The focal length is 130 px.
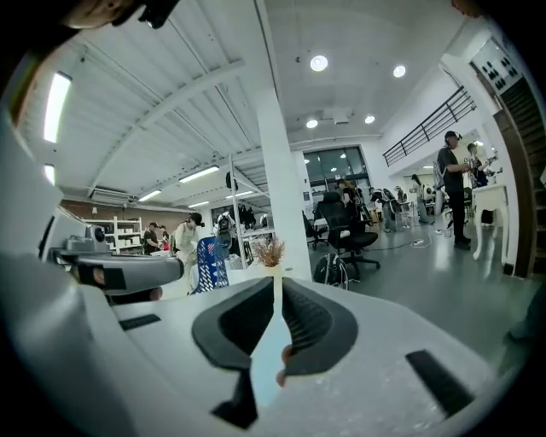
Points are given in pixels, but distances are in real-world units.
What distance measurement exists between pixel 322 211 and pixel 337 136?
648.4 cm

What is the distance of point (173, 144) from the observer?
2.038m

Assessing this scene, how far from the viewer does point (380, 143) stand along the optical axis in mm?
5509

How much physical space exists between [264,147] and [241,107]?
1227mm

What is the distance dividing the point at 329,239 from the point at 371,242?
547 mm

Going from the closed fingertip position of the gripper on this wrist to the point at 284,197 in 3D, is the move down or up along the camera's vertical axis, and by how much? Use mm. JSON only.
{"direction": "up", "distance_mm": 205}

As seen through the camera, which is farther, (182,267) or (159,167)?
(159,167)

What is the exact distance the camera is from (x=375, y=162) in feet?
18.494

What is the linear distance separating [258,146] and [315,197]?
176.87 inches

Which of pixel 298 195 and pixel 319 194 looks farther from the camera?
pixel 319 194

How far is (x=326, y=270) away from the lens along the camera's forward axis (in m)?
1.045

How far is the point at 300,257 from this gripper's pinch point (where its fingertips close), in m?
1.018

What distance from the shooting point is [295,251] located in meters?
1.064

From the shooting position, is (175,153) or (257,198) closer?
(257,198)

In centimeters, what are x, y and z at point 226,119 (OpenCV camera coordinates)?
(-83.0, -163.8, 184.9)

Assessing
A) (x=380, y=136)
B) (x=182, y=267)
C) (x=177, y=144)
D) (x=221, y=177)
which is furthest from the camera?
(x=380, y=136)

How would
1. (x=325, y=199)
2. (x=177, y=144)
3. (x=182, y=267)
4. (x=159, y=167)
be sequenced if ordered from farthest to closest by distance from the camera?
(x=159, y=167), (x=177, y=144), (x=325, y=199), (x=182, y=267)

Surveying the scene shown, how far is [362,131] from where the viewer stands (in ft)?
18.231

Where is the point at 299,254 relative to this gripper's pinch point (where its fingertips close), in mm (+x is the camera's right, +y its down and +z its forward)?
(220, 284, 947)

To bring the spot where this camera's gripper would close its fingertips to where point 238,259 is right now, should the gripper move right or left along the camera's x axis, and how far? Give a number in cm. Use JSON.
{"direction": "left", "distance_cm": 55.4}

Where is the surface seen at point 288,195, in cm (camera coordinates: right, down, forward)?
(12.2, -16.6, 110.5)

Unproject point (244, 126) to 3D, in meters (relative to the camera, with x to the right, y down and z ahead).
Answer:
(-0.571, -1.663, 2.119)

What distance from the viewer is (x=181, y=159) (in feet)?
8.499

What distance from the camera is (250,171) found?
1813 mm

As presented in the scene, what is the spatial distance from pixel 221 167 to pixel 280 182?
2595mm

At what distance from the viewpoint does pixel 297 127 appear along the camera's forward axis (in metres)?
5.868

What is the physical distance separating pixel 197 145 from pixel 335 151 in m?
6.906
